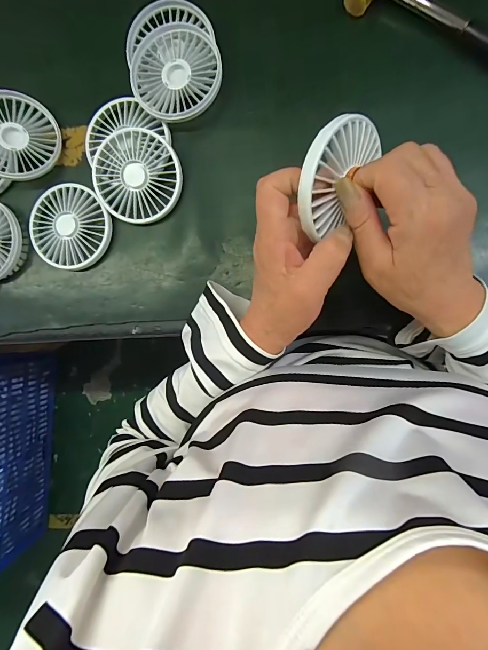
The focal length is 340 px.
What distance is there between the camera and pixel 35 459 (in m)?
1.07

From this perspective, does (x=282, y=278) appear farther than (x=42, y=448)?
No

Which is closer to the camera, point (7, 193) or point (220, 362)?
point (220, 362)

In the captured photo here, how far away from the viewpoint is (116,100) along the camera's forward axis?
1.131 feet

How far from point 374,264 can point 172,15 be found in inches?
13.00

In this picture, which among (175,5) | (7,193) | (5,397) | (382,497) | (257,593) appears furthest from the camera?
(5,397)

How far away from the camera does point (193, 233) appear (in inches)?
13.75

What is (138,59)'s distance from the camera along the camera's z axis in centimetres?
33.3

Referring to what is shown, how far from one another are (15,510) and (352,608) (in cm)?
118.7

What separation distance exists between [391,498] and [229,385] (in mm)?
141

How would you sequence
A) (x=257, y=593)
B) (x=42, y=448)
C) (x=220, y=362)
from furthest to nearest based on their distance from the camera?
(x=42, y=448), (x=220, y=362), (x=257, y=593)

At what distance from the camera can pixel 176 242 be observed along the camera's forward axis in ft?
1.15

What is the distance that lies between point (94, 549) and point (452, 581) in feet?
0.56

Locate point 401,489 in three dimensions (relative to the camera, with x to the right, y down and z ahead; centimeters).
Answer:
(8.3, 8.7, 17.9)

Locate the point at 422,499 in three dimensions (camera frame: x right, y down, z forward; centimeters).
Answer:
(9.1, 8.9, 17.3)

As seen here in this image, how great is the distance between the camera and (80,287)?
36.6 centimetres

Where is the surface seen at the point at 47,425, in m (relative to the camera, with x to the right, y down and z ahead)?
(-0.653, 0.334, 1.125)

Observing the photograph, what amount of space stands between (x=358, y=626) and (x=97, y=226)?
369mm

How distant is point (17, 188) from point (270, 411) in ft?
1.21

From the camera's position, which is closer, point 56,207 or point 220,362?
point 220,362

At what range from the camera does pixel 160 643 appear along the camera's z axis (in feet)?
0.46

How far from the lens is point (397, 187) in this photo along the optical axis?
20.2 centimetres

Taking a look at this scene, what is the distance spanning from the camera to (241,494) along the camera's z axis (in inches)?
7.27
